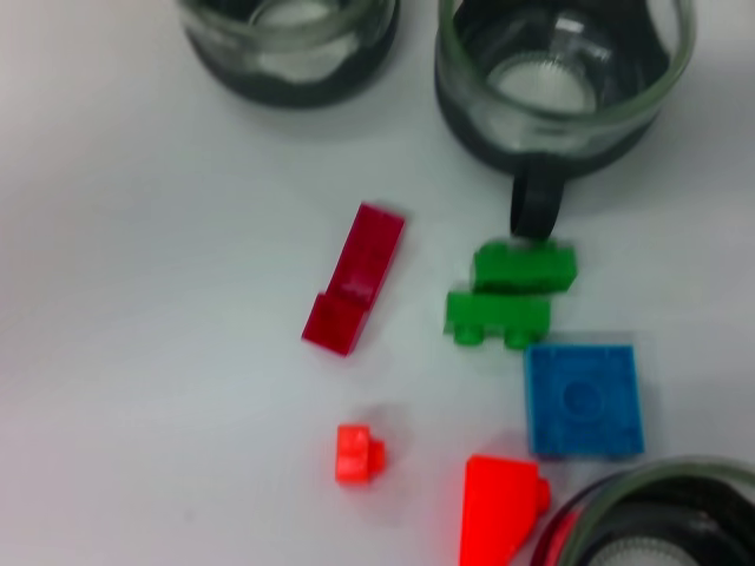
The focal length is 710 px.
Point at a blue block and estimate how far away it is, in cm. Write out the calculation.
Location: (583, 400)
Endpoints: (527, 400), (638, 400)
Size in pixels = 638 − 527 = 111 px
Real size ≈ 3.4 cm
Depth = focal length × real size ÷ size in pixels = 710 × 3.4 ÷ 111 = 21.7 cm
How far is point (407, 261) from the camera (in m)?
0.246
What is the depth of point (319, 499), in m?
0.222
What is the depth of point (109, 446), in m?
0.228
